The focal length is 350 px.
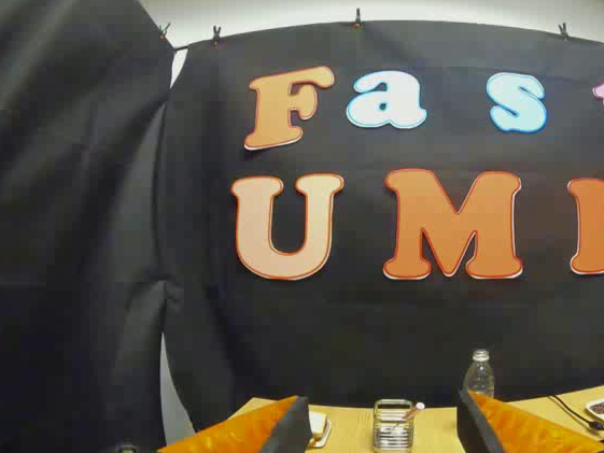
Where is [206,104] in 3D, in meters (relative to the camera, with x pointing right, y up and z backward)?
(-0.327, 0.437, -1.028)

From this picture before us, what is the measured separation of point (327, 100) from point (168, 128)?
527 millimetres

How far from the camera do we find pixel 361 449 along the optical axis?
1.728ft

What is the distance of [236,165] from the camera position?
38.92 inches

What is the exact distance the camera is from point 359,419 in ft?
2.179

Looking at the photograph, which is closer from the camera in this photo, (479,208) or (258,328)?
(479,208)

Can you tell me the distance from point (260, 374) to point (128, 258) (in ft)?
1.715

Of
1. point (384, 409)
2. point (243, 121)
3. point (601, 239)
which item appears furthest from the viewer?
point (243, 121)

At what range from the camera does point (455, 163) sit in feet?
2.720

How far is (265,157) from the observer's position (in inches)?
38.12

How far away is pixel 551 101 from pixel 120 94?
1289mm

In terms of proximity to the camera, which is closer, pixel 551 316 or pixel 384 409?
pixel 384 409

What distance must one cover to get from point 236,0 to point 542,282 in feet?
5.138

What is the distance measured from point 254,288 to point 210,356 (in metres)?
0.287

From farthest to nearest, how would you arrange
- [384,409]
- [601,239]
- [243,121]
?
[243,121] > [601,239] > [384,409]

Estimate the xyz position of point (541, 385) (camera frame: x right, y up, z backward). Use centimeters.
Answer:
(62.8, -51.4, -68.4)

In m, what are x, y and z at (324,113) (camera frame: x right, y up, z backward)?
(0.053, 0.365, -0.936)

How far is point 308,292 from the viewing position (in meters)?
0.901

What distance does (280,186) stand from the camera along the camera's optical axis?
945 millimetres

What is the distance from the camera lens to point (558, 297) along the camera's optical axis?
706 mm

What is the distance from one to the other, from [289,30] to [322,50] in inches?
6.58

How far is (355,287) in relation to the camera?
86.9cm

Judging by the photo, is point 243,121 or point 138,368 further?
point 243,121
